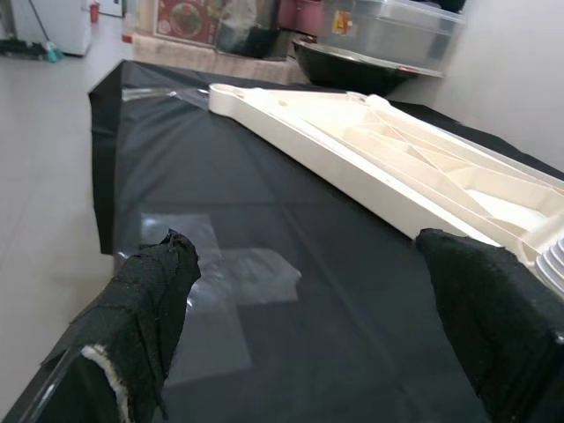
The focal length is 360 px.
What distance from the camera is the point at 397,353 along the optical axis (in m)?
0.22

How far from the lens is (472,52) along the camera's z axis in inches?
36.54

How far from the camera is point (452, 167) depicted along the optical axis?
536 millimetres

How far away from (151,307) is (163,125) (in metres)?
0.45

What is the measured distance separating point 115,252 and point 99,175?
75.3 centimetres

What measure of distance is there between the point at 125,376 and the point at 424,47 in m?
1.09

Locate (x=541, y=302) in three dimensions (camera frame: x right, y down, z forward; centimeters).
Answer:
(4.5, 1.6, 6.4)

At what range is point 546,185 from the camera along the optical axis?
47.6 cm

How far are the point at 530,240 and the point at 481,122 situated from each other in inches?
27.26

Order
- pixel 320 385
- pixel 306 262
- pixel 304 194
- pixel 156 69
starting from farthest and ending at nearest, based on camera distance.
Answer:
pixel 156 69
pixel 304 194
pixel 306 262
pixel 320 385

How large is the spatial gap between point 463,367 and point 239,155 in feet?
1.28

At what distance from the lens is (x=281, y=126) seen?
0.50 meters

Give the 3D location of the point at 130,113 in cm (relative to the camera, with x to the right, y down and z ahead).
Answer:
(-21.5, -13.8, 50.0)

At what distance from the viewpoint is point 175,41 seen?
113.8 centimetres

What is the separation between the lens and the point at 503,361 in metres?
0.07

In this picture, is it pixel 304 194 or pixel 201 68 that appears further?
pixel 201 68

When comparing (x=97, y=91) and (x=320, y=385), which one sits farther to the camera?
(x=97, y=91)

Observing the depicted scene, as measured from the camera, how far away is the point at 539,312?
0.06 m

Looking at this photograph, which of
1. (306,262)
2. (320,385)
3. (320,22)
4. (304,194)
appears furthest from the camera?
(320,22)

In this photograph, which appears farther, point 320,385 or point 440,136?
point 440,136

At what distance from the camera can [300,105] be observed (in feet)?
2.09

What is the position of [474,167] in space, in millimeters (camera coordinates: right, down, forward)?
(267, -63, 507)

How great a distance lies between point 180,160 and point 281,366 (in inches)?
10.60
